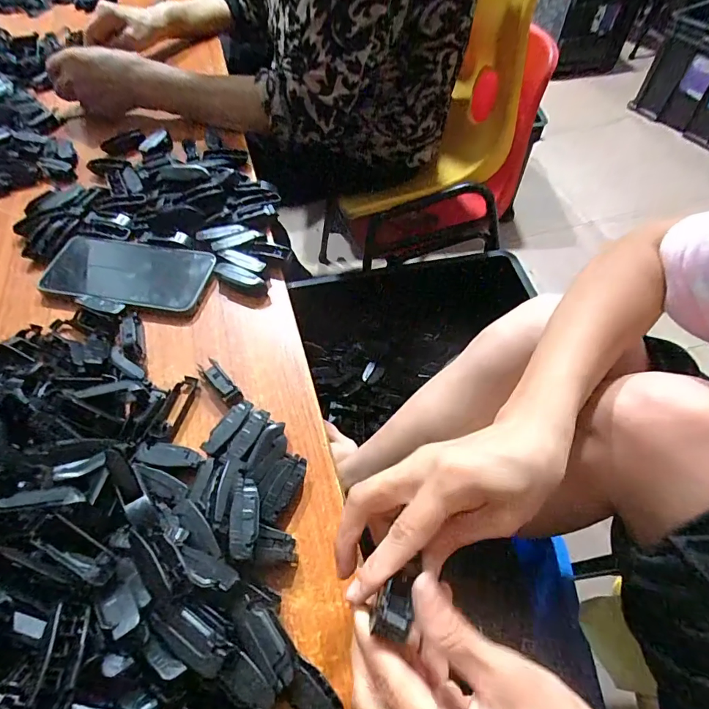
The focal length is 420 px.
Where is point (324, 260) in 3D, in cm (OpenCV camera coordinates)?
(-9.0, -27.8, 123.9)

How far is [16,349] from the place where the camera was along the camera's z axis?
0.359m

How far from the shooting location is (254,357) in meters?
0.370

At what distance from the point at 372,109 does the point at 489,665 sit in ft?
2.228

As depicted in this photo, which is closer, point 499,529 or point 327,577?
point 499,529

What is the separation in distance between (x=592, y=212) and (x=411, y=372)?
1.285 m

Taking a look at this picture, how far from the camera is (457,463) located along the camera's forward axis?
0.704 ft

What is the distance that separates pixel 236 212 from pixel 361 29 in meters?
0.285

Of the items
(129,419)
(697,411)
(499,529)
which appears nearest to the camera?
(499,529)

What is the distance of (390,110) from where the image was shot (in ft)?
2.143

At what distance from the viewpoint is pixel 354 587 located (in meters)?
0.210

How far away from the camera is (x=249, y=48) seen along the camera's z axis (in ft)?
2.672

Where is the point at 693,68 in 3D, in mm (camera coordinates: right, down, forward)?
(1222, -1029, 1508)

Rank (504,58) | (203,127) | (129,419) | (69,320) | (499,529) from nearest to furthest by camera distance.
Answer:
1. (499,529)
2. (129,419)
3. (69,320)
4. (203,127)
5. (504,58)

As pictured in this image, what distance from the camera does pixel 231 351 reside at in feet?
1.219

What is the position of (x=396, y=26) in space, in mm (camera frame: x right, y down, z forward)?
(56, -438, 560)

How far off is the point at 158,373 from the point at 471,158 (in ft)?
2.372

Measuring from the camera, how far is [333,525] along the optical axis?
28.9cm

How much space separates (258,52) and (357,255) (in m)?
0.561

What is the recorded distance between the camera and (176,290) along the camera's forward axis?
0.404 metres

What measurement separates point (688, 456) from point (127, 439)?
14.82 inches

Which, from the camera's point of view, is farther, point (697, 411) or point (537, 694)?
point (697, 411)

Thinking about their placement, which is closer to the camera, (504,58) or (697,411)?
(697,411)
